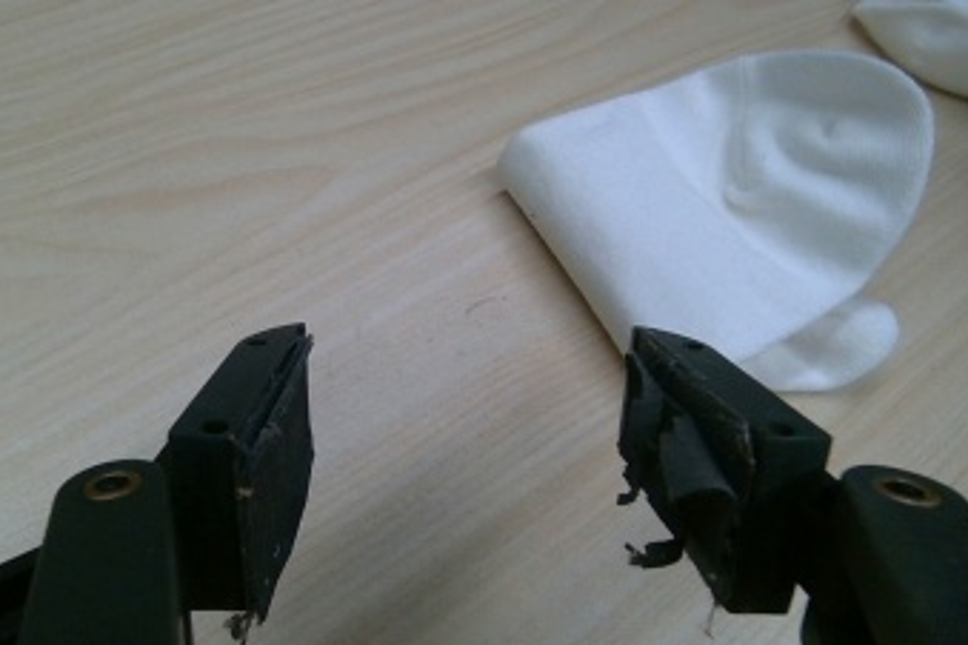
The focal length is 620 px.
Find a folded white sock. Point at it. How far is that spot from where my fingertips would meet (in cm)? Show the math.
Where the fingertips would meet: at (473, 378), depth ≈ 11.2 cm
Folded white sock: at (738, 215), depth ≈ 16.4 cm
Forward = object depth - fingertip depth = 16.4 - 11.2 = 5.2 cm
Right of the fingertips ≈ 7.5 cm
Down from the fingertips ≈ -4.0 cm
Straight-line distance = sqrt(forward^2 + right^2 + down^2) = sqrt(5.2^2 + 7.5^2 + (-4.0)^2) = 10.0 cm
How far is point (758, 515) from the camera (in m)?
0.069
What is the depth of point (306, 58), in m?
0.202
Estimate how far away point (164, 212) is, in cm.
16.1
